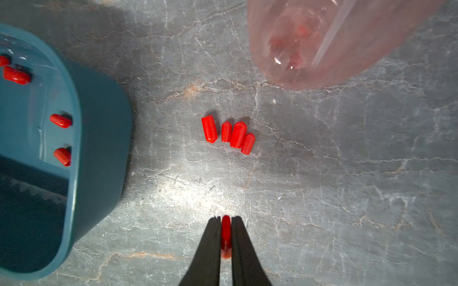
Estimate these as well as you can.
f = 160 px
The up/down move of the end effector in its own frame that lines it up with the pink spray bottle located at (x=322, y=44) is 9 centimetres up.
For the fingers to line up with the pink spray bottle located at (x=322, y=44), the hand should shift 8 centimetres right.
Seen from the wrist camera, the box located at (x=99, y=129) is offset from the fingertips by 9 centimetres left.
Moving straight along its axis, the tool tip reaches the level of the box located at (x=99, y=129) after 4 centimetres.
